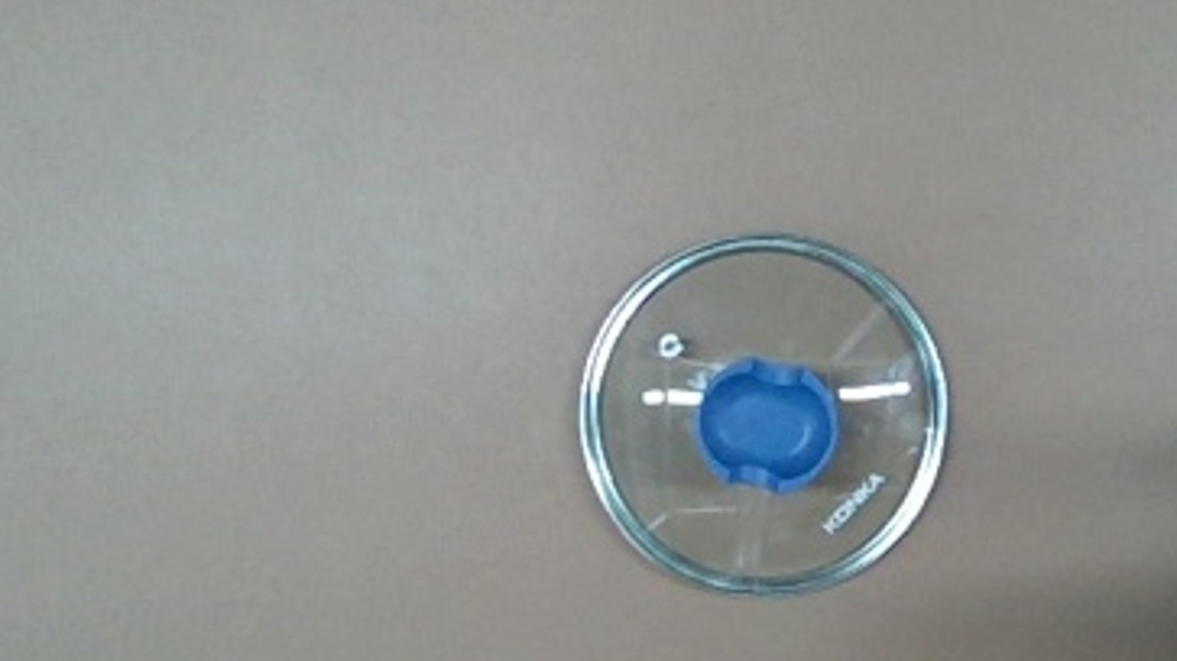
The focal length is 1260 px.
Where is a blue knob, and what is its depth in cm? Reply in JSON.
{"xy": [770, 416], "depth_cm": 54.0}
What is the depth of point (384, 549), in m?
0.61
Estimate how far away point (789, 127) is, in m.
0.59
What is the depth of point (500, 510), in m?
0.61
